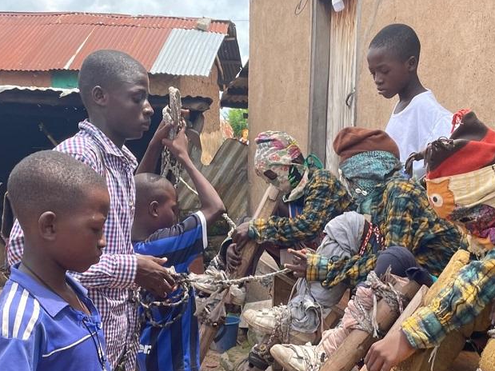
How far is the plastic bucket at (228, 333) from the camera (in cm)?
634.0
